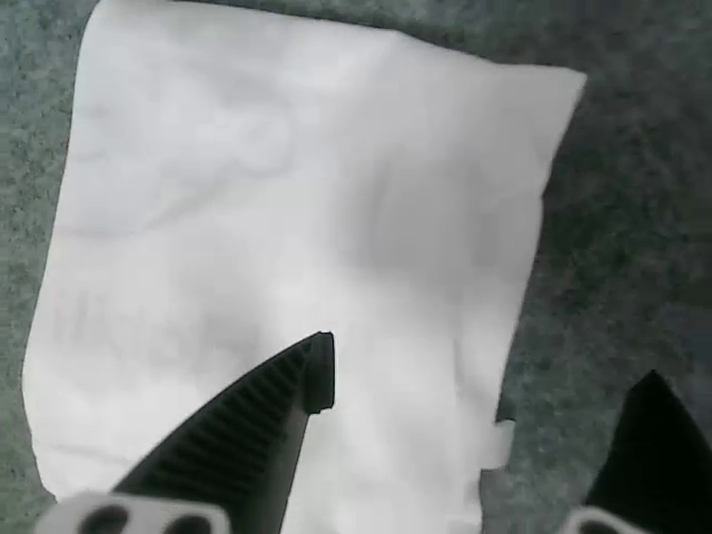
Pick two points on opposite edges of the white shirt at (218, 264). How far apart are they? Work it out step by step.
Real size: about 17.5 cm
Opposite edges: (52, 234), (516, 318)
Size in the image = sqrt((516 - 52)^2 + (318 - 234)^2) = 472 px
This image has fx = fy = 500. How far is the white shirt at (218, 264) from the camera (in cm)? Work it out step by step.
Depth = focal length * real size / size in the image = 500 * 17.5 / 472 = 18.5 cm
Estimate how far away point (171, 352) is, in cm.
18.2
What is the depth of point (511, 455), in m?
0.161
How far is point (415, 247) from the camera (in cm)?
15.9
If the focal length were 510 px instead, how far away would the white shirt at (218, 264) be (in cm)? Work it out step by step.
Depth = focal length * real size / size in the image = 510 * 17.5 / 472 = 18.9 cm
